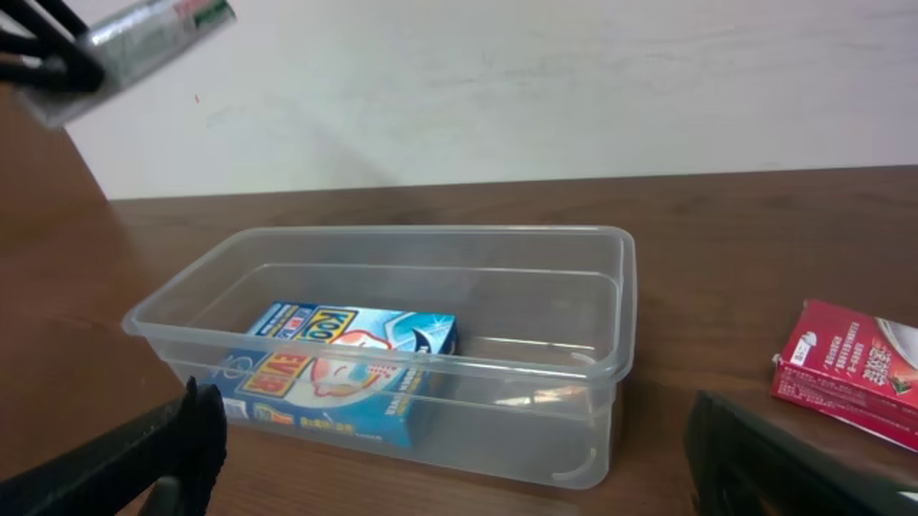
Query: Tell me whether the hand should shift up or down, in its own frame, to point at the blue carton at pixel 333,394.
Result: Down.
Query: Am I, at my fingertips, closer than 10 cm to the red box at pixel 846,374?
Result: Nope.
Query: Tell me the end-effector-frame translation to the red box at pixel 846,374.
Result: Right by 21 cm, down by 9 cm and forward by 13 cm.
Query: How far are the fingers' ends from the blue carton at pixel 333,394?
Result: Approx. 21 cm.
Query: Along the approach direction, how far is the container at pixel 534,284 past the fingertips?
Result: Approx. 22 cm.
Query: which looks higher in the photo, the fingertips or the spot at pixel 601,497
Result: The fingertips.
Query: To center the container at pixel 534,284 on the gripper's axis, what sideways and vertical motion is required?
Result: Right by 6 cm and down by 9 cm.
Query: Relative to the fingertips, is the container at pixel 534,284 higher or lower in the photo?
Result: Higher.
